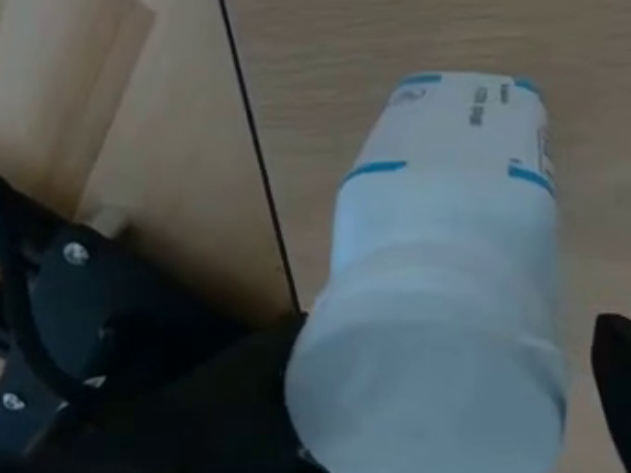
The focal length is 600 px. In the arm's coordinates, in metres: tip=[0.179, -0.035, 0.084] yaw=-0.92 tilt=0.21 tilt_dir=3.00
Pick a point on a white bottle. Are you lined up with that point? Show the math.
White bottle: pixel (436, 337)
Going straight down, the gripper lands at: (458, 344)
Gap right in the image ≈ -0.002 m
Gap up in the image ≈ 0.020 m
Image right, in the arm's axes = (cos(yaw), sin(yaw)) = (cos(-0.92), sin(-0.92)) = (0.606, -0.796)
Image up, in the arm's axes = (-sin(yaw), cos(yaw)) = (0.796, 0.606)
Move = gap right × image right + gap up × image up = -0.002 × (0.606, -0.796) + 0.020 × (0.796, 0.606) = (0.015, 0.014) m
New position = tip + move = (0.179, -0.035) + (0.015, 0.014) = (0.194, -0.021) m
Distance to move = √(0.015² + 0.014²) = 0.021 m
Lined up (within 0.02 m)? 0.021 ≥ 0.02, so no
